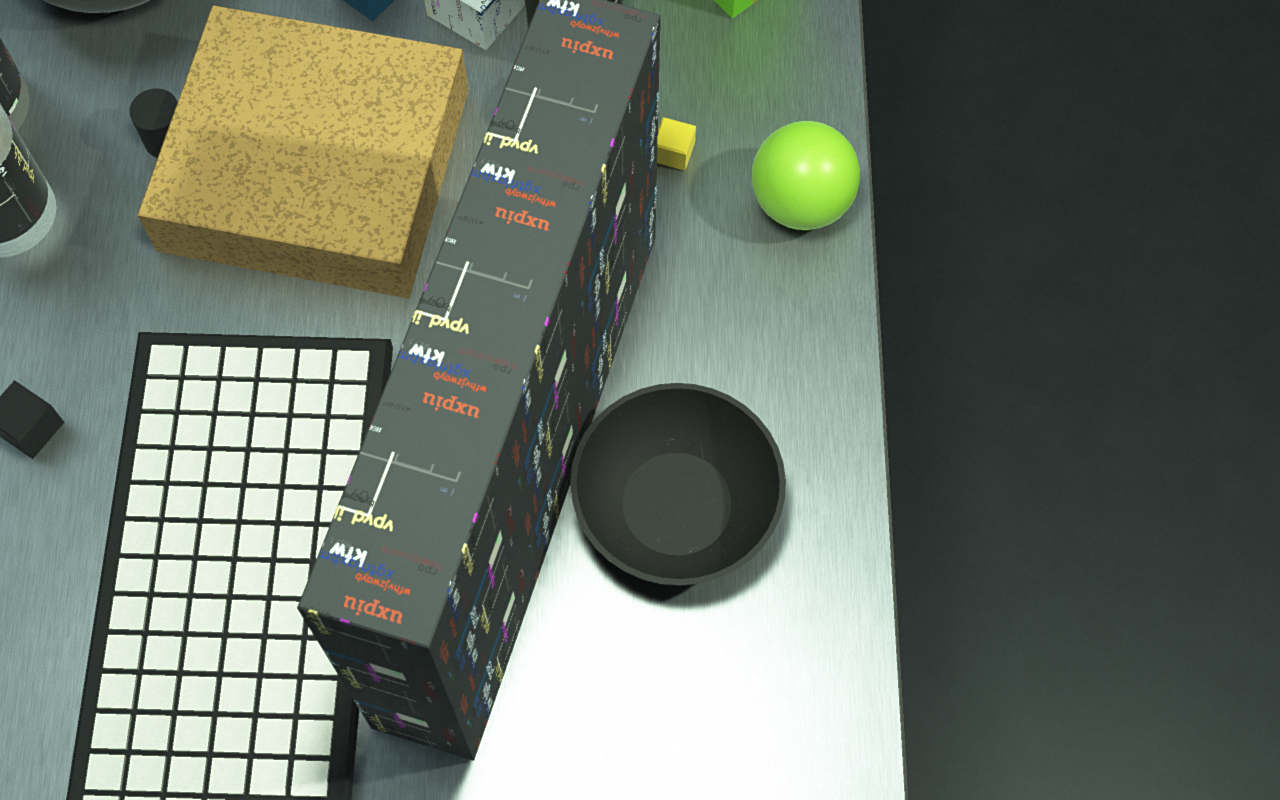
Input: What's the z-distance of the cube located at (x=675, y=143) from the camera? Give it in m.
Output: 0.951 m
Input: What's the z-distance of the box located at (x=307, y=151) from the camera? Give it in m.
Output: 0.922 m
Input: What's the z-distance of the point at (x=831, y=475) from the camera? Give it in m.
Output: 0.897 m
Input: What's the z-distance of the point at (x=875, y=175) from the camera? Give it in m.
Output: 1.811 m
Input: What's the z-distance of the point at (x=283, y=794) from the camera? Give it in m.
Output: 0.817 m
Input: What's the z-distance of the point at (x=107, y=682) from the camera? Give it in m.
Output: 0.837 m
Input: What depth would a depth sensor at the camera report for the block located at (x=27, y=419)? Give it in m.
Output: 0.881 m
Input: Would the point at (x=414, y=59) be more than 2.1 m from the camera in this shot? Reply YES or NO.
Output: NO
